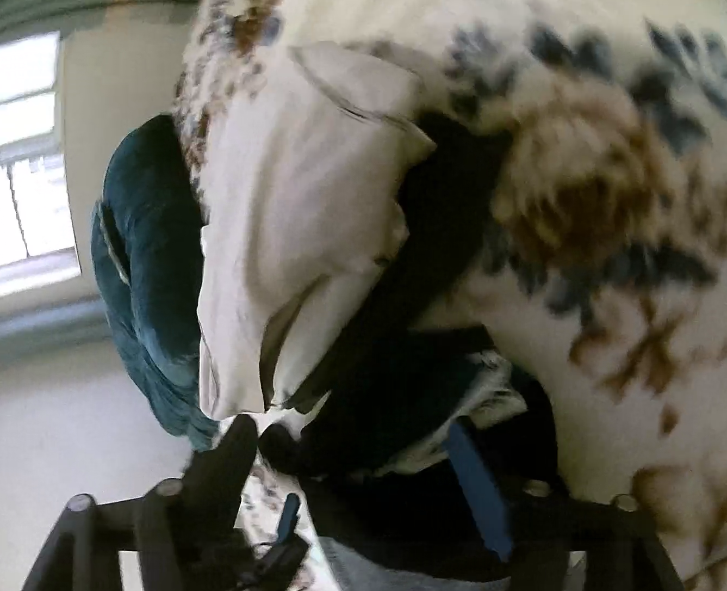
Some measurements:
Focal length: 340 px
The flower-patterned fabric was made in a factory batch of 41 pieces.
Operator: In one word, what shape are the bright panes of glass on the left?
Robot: Rectangular
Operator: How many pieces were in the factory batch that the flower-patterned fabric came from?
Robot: The fabric came from a batch of 41 pieces.
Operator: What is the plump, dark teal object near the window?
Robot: a cushion or pillow
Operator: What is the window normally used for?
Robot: It is used to let light and fresh air into a room.
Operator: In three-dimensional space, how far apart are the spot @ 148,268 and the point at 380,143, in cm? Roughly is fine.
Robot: about 57 centimeters
